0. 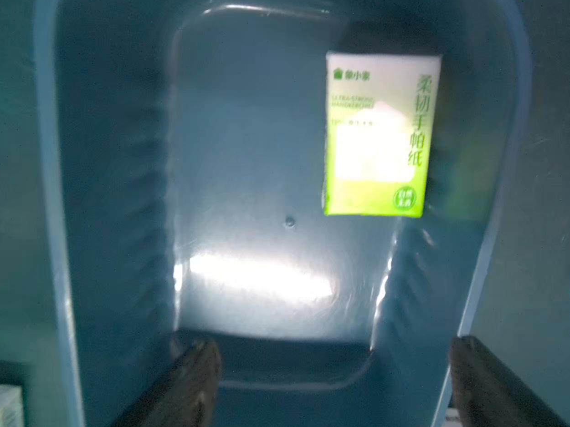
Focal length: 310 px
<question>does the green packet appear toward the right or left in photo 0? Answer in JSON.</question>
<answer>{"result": "right"}</answer>
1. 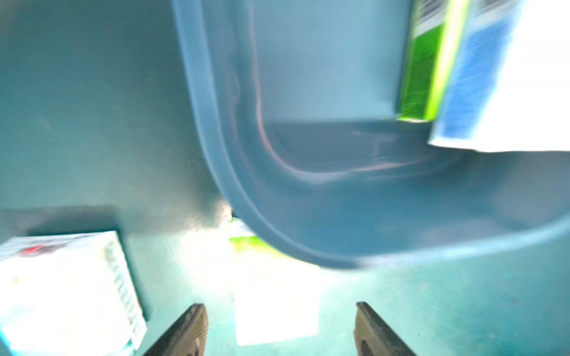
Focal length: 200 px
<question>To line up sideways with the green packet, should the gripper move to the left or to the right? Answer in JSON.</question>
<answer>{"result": "right"}</answer>
